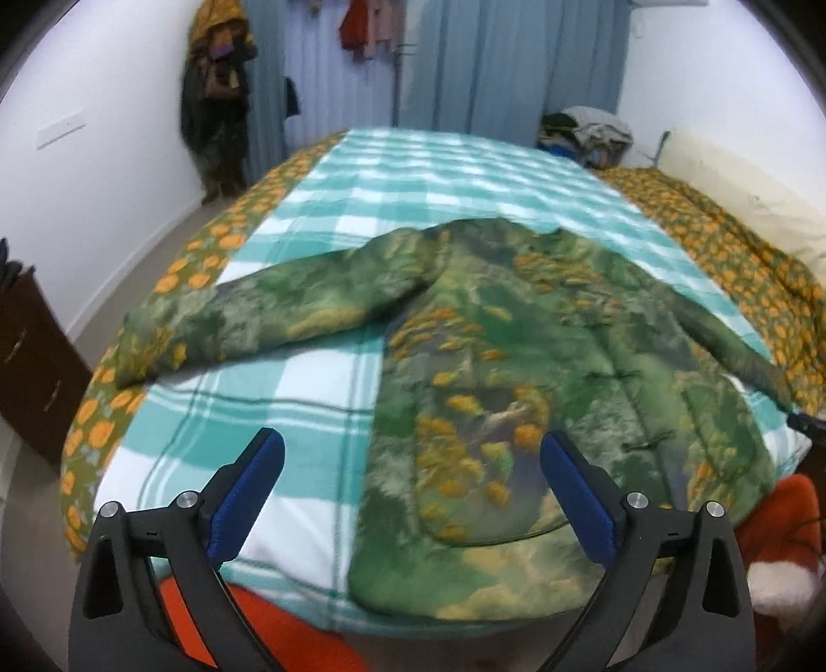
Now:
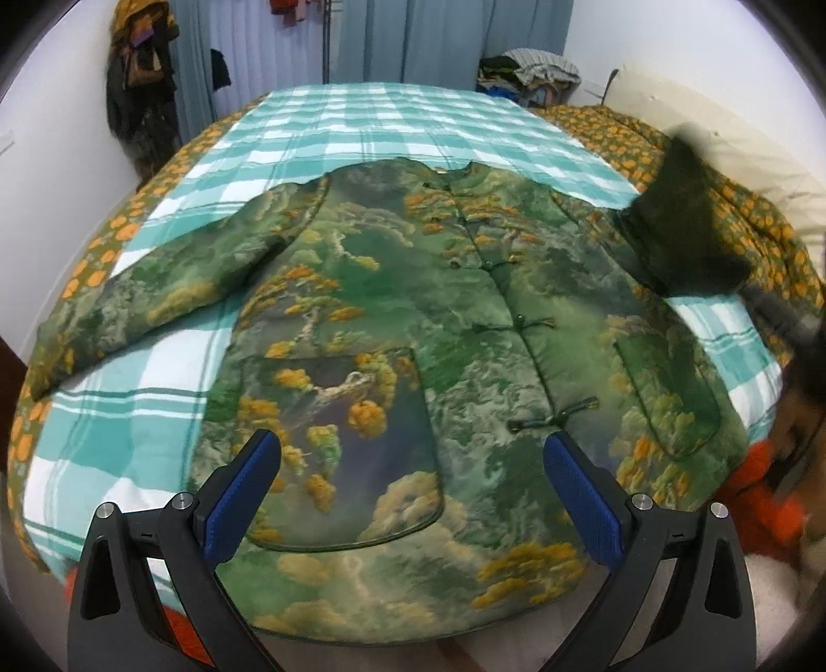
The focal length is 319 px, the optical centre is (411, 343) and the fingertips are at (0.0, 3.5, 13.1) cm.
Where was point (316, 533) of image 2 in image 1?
[495, 528]
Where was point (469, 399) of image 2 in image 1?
[595, 427]
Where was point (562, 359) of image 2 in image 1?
[650, 402]
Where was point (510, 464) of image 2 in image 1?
[626, 475]
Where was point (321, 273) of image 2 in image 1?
[465, 317]
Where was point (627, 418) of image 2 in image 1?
[692, 448]
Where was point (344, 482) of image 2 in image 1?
[516, 487]
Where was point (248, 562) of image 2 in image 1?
[431, 559]
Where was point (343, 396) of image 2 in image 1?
[509, 420]
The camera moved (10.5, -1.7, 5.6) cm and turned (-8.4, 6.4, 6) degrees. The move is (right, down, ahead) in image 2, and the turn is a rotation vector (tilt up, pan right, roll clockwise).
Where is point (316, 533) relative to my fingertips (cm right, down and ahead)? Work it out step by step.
Match in image 1: (495, 528)
Lens distortion: too large to triangulate
Depth: about 15.6 cm
Right of the camera: about -5.5 cm
Down from the camera: about 11.0 cm
Offset = (right, down, depth) - fingertips = (-5.5, 11.0, 15.6) - (0.0, 3.5, 13.1) = (-5.5, 7.5, 2.5) cm
Between the fingers? no
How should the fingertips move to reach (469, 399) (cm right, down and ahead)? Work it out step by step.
Match in image 1: (595, 427)
Lens distortion: too large to triangulate
Depth: about 21.9 cm
Right of the camera = (x - centre x) * depth / focal length = (469 - 411) * 21.9 / 319 = 4.0 cm
Down from the camera = (y - centre y) * depth / focal length = (399 - 343) * 21.9 / 319 = 3.8 cm
Offset = (right, down, depth) - fingertips = (4.0, 3.8, 21.9) - (0.0, 3.5, 13.1) = (4.0, 0.3, 8.8) cm
Between the fingers? no
